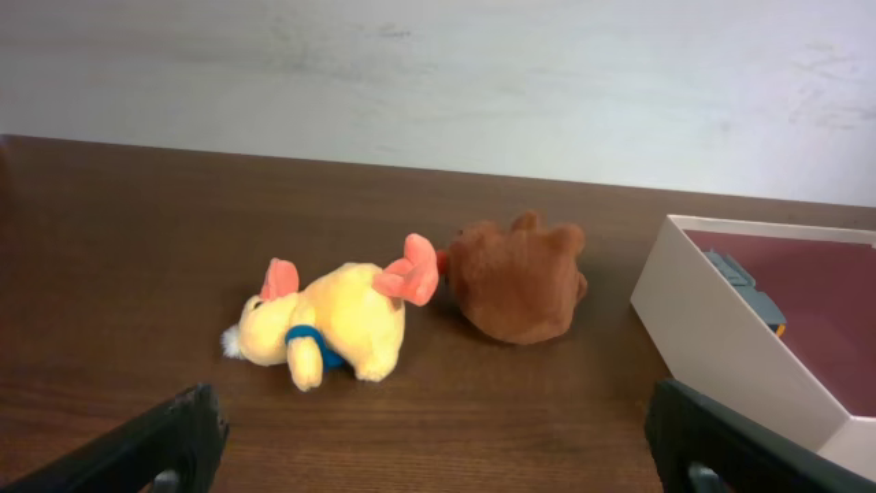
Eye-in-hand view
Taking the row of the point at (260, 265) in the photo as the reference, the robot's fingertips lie below it.
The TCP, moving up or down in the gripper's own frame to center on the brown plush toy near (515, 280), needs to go 9.2 cm down.
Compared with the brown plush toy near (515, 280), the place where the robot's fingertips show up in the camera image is lower.
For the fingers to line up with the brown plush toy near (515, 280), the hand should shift 5.5 cm right.
